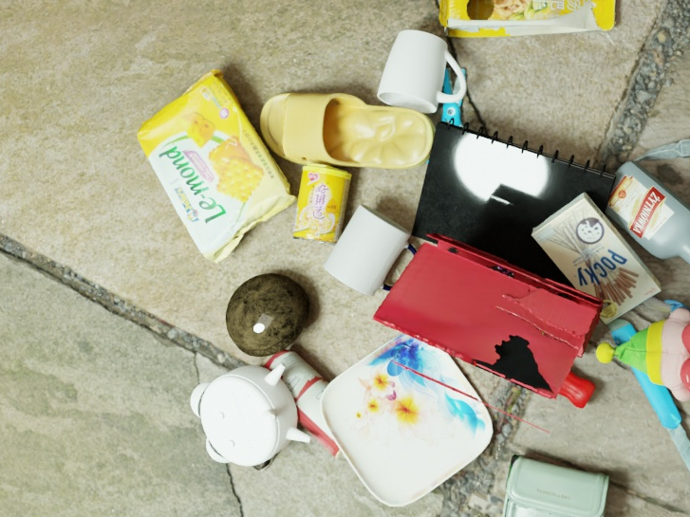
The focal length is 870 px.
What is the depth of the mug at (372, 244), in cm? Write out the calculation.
Edges: (386, 217), (346, 286)
Physical size across the view ≈ 10.6 cm
Size in the image = sqrt((386 - 346)^2 + (286 - 217)^2) = 80 px
Distance = focal length * physical size / size in the image = 870 * 10.6 / 80 = 115.3 cm
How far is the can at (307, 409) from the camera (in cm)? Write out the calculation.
Edges: (277, 352), (337, 454)
Physical size across the view ≈ 16.0 cm
Size in the image = sqrt((337 - 277)^2 + (454 - 352)^2) = 118 px
Distance = focal length * physical size / size in the image = 870 * 16.0 / 118 = 118.0 cm
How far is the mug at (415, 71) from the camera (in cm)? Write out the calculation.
Edges: (377, 88), (466, 87)
Physical size across the view ≈ 11.6 cm
Size in the image = sqrt((466 - 377)^2 + (88 - 87)^2) = 89 px
Distance = focal length * physical size / size in the image = 870 * 11.6 / 89 = 113.4 cm
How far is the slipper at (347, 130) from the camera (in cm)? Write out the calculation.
Edges: (259, 124), (433, 136)
Physical size across the view ≈ 23.5 cm
Size in the image = sqrt((433 - 259)^2 + (136 - 124)^2) = 174 px
Distance = focal length * physical size / size in the image = 870 * 23.5 / 174 = 117.5 cm
